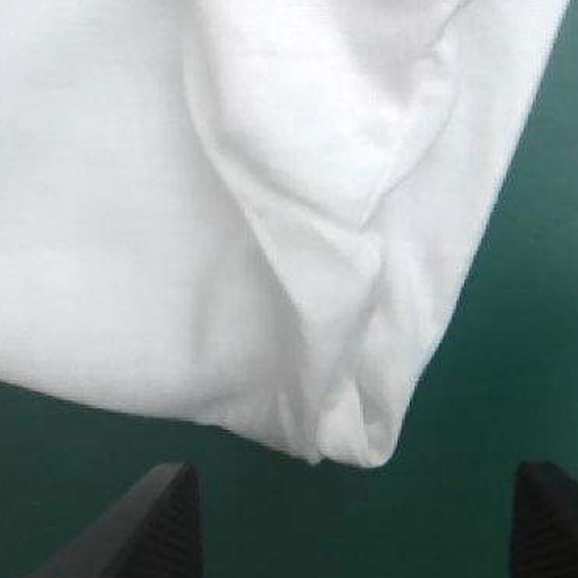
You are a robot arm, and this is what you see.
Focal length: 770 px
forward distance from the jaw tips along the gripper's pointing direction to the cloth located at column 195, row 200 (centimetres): 5.9
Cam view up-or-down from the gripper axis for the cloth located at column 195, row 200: up
